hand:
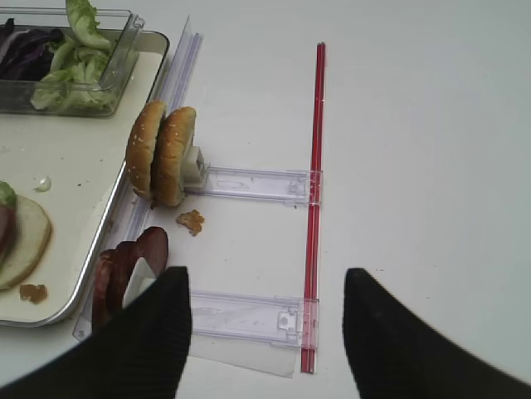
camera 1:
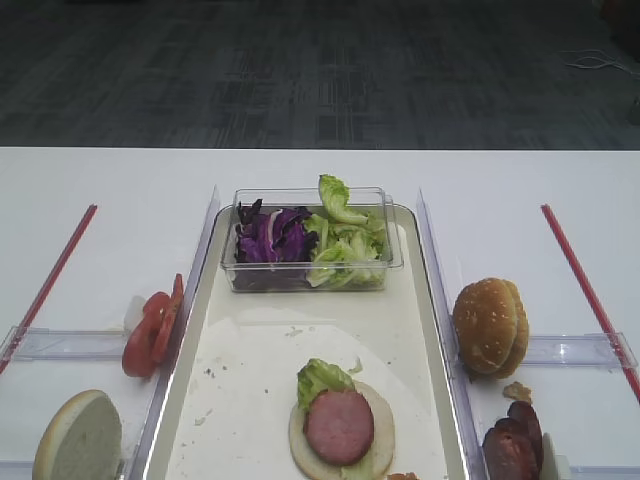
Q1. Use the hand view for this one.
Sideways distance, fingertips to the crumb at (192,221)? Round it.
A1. 7 cm to the left

